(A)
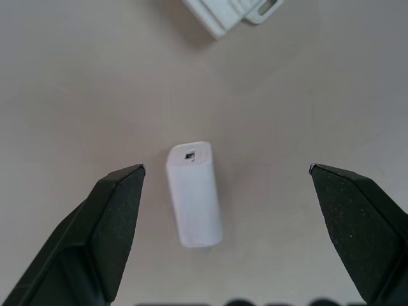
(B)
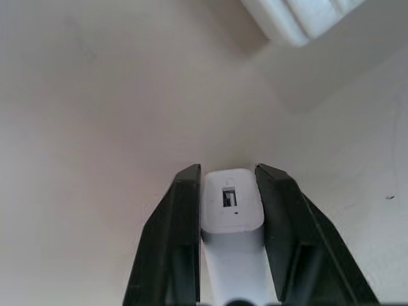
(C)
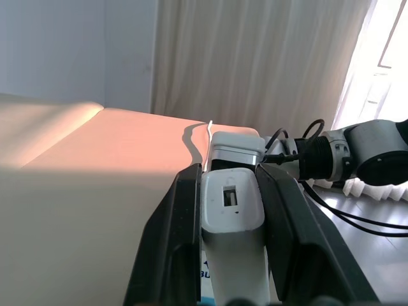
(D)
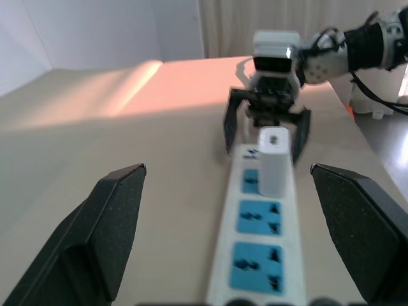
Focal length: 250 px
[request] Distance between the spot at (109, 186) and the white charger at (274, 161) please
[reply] 16.3 centimeters
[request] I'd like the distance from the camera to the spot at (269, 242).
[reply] 19.7 centimeters
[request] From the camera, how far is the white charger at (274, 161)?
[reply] 21.2 centimeters
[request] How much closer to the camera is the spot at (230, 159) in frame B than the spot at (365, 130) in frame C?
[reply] 19.1 centimeters
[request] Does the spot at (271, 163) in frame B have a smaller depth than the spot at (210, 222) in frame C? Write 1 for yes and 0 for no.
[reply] 0
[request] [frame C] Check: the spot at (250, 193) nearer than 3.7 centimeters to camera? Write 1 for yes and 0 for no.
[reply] 0
